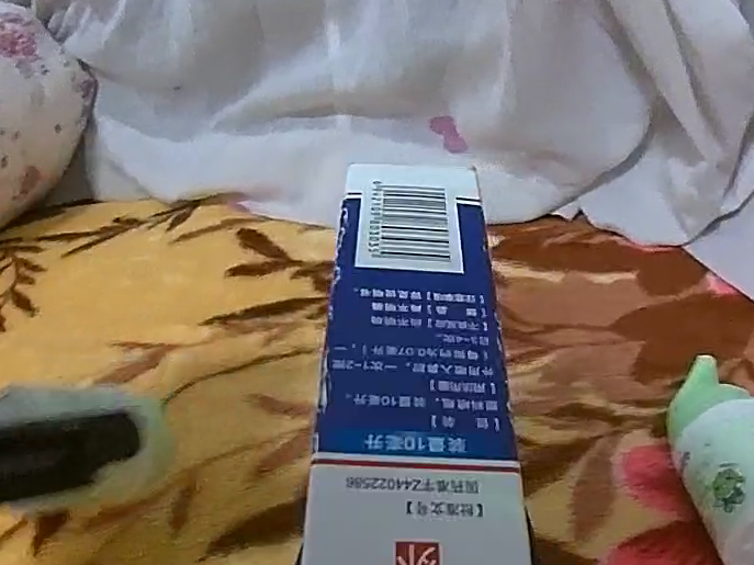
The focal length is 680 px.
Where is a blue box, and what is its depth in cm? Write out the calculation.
Pixel: (409, 421)
Opposite edges: (312, 462), (518, 462)
Size in the image = 518 − 312 = 206 px
True size ≈ 2.9 cm
Distance from the camera = focal length × true size / size in the image = 680 × 2.9 / 206 = 9.6 cm
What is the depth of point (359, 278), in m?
0.120
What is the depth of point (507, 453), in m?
0.096
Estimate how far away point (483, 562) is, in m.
0.082
